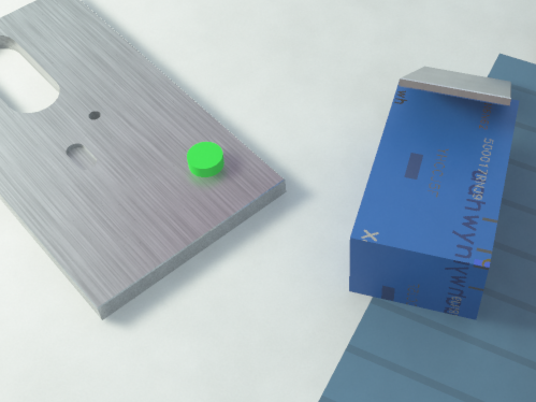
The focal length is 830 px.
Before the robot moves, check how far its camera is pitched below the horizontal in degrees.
52
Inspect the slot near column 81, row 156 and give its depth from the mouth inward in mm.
3
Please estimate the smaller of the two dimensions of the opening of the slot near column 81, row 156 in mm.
10
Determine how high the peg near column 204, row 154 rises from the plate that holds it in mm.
7
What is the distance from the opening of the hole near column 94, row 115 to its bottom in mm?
4
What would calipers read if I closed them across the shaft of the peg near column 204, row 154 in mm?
18
